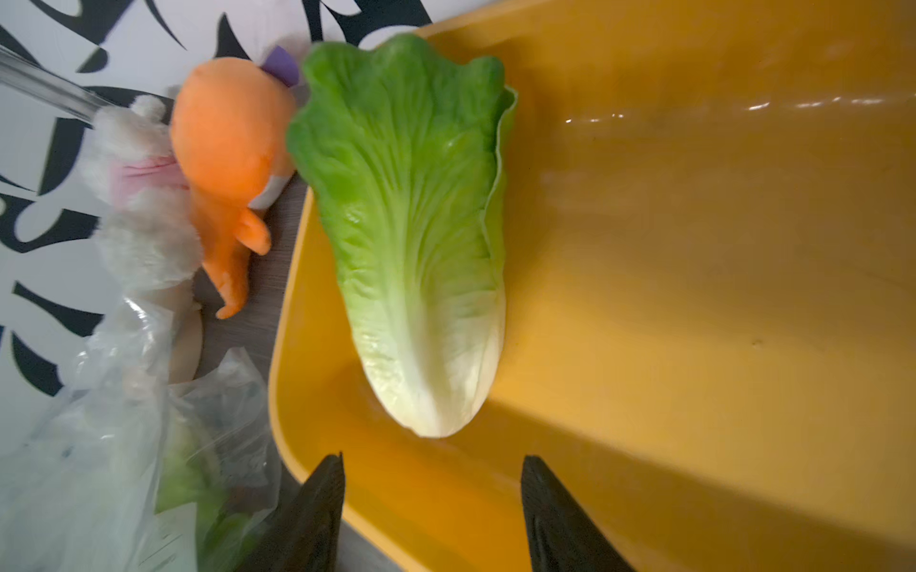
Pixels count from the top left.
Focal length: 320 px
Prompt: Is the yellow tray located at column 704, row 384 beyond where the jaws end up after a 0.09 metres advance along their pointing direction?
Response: No.

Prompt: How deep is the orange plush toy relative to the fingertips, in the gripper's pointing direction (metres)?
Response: Around 0.220 metres.

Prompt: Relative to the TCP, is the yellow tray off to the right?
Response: Yes.

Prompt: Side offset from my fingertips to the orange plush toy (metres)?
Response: 0.164 metres to the left.

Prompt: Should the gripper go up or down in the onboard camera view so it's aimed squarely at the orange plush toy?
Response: Up.

